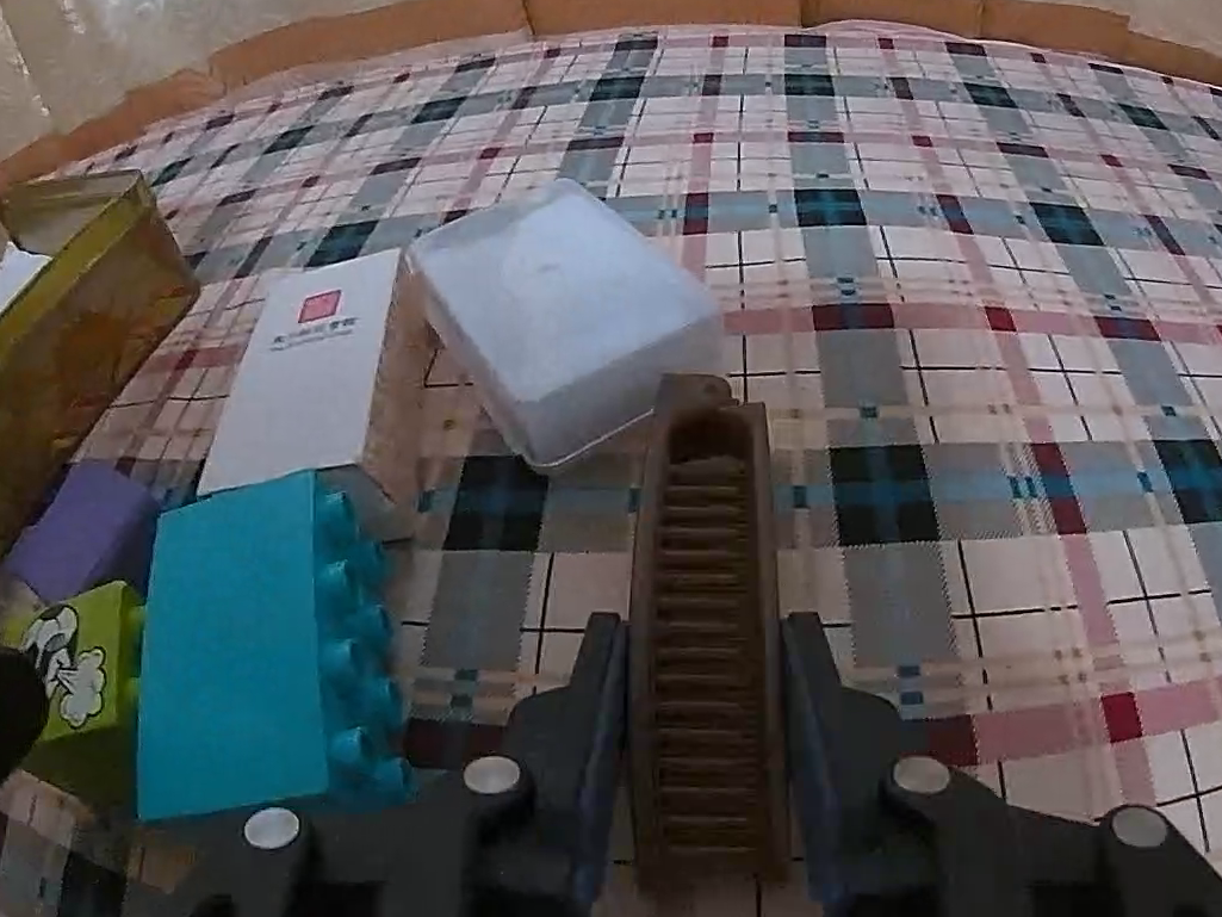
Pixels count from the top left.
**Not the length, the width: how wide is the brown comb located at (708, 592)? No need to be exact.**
24 mm.

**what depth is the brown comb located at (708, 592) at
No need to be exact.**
121 mm.

